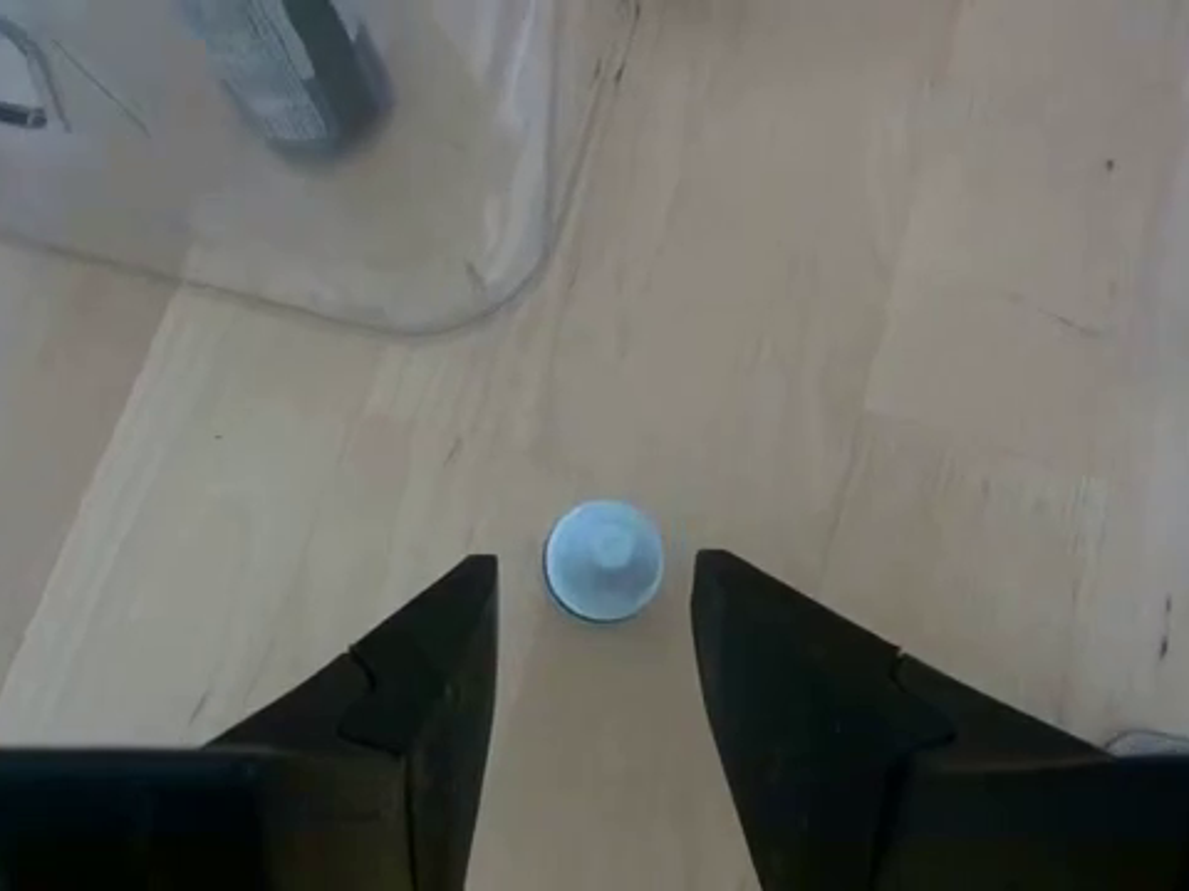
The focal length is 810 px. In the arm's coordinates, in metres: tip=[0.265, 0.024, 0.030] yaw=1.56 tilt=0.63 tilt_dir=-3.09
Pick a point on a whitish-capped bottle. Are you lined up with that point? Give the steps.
Whitish-capped bottle: pixel (603, 558)
Where the gripper would land, going straight down: (597, 615)
Offset right in the picture ≈ 0.001 m
Offset up in the picture ≈ 0.010 m
Picture right, in the arm's axes = (cos(yaw), sin(yaw)) = (cos(1.56), sin(1.56)) = (0.011, 1.000)
Picture up, in the arm's axes = (-sin(yaw), cos(yaw)) = (-1.000, 0.011)
Move = offset right · picture right + offset up · picture up = 0.001 · (0.011, 1.000) + 0.010 · (-1.000, 0.011) = (-0.010, 0.001) m
New position = tip + move = (0.265, 0.024) + (-0.010, 0.001) = (0.255, 0.025) m
Length of the move = √((-0.010)² + 0.001²) = 0.010 m
Lined up (within 0.02 m)? 0.010 < 0.02, so yes
